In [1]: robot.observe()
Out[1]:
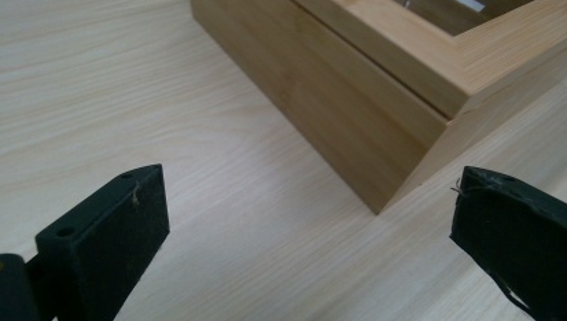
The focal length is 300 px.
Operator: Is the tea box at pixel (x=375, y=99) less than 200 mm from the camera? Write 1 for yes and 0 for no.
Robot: 1
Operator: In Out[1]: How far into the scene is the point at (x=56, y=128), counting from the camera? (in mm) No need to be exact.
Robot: About 182 mm.
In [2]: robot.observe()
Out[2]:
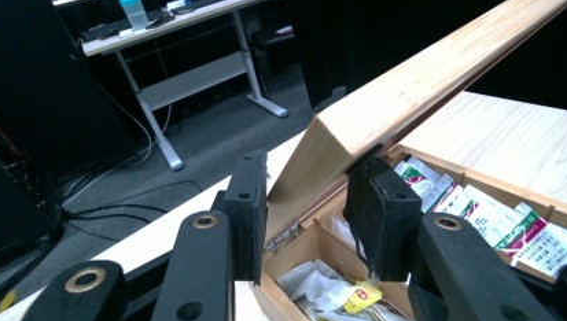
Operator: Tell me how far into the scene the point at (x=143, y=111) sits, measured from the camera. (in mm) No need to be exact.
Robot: About 1794 mm.
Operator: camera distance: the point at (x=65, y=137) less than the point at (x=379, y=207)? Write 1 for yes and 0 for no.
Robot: 0
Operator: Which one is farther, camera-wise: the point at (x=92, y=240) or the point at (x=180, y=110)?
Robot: The point at (x=180, y=110).
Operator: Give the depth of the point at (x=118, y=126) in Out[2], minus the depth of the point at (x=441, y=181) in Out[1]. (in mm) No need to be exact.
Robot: 1461 mm.
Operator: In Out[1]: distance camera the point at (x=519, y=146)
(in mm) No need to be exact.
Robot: About 204 mm.
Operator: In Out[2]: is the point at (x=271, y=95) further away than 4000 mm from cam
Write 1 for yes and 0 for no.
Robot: 0
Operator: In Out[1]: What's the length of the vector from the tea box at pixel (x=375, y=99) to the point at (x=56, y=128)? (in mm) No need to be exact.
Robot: About 187 mm.
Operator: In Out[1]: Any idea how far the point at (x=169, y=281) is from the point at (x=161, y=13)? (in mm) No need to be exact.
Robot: About 235 mm.
